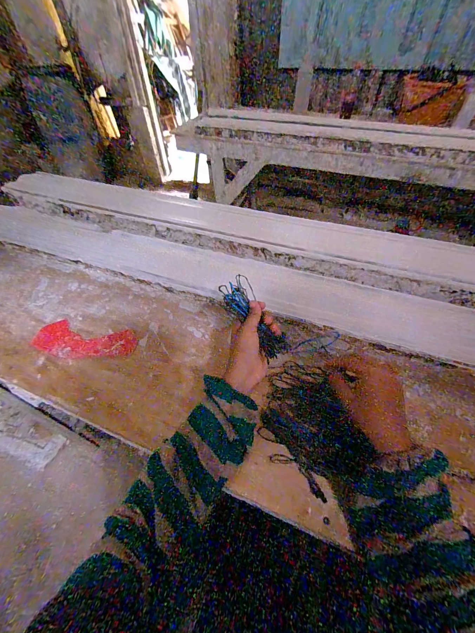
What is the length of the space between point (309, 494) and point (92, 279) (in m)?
0.619

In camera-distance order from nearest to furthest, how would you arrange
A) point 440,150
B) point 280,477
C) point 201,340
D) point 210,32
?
point 280,477, point 201,340, point 440,150, point 210,32

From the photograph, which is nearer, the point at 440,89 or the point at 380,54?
the point at 440,89

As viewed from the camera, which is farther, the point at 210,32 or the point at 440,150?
the point at 210,32

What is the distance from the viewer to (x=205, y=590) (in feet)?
0.945

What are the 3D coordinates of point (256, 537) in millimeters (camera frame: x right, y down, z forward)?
(24, 275, 324)

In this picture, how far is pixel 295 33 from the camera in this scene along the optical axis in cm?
185.2

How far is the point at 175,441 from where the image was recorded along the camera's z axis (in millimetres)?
344

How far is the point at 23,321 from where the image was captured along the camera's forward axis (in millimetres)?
547

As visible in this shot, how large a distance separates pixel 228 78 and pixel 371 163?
1507 millimetres

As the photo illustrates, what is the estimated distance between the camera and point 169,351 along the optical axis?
19.19 inches

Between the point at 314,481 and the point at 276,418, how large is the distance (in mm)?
92

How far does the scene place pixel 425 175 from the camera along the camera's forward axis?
117.9 cm

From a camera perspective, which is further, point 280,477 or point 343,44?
point 343,44

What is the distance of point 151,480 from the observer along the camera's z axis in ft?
1.047

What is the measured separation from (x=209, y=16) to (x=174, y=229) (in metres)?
2.232

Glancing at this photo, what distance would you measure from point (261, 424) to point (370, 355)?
0.242m

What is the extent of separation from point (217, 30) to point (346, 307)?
241.5 cm

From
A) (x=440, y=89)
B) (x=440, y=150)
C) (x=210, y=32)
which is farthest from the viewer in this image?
(x=210, y=32)

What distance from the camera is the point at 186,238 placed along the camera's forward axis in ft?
2.301

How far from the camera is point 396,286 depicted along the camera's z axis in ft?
1.890

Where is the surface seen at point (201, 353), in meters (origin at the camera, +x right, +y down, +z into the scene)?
(-0.067, 0.070, 0.488)

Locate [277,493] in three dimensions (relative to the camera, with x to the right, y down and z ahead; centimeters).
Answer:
(5.3, 23.7, 34.9)
